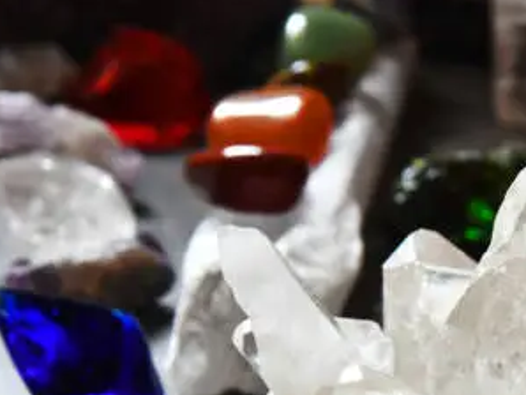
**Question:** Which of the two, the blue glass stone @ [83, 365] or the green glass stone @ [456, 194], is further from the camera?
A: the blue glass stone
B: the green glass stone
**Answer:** B

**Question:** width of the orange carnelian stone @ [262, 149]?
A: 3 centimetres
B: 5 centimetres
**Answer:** A

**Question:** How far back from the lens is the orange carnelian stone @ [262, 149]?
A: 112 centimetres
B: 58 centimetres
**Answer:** B

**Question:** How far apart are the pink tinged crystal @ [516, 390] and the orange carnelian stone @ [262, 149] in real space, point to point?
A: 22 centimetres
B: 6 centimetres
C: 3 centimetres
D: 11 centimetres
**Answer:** A

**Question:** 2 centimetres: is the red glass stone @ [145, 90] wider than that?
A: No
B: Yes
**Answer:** B

